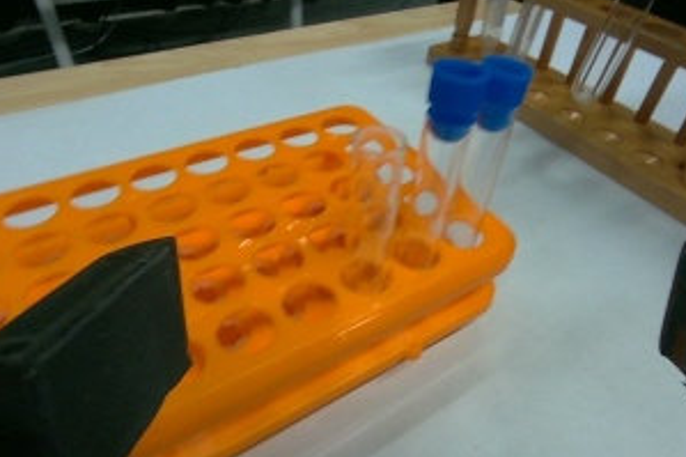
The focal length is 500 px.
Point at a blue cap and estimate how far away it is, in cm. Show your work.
Pixel: (460, 79)
Edge pixels: (444, 139), (464, 61)
Size in pixels = sqrt((464 - 444)^2 + (139 - 61)^2) = 81 px
Actual size: about 2.2 cm
Distance = focal length * actual size / size in pixels = 500 * 2.2 / 81 = 13.6 cm
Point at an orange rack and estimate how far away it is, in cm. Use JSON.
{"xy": [292, 336], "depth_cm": 15.4}
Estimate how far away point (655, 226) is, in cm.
28.8
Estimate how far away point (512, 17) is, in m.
0.521
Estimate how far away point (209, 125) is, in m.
0.324
